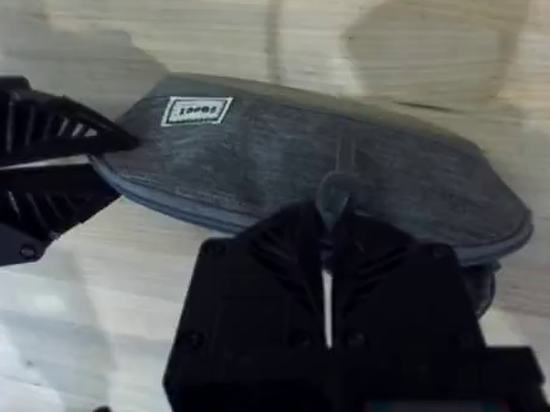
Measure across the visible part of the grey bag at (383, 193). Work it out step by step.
Actual span ≈ 22.4 cm
Edges: (120, 119), (529, 234)
Apparent span = √((529 - 120)² + (234 - 119)²) = 425 px
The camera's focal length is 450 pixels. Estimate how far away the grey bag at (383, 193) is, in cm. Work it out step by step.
Depth = focal length · actual span / apparent span = 450 · 22.4 / 425 = 23.7 cm
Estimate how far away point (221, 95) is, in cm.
25.0
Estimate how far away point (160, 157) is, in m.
0.23
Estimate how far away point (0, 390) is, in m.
0.45
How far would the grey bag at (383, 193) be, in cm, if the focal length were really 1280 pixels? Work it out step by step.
Depth = focal length · actual span / apparent span = 1280 · 22.4 / 425 = 67.5 cm
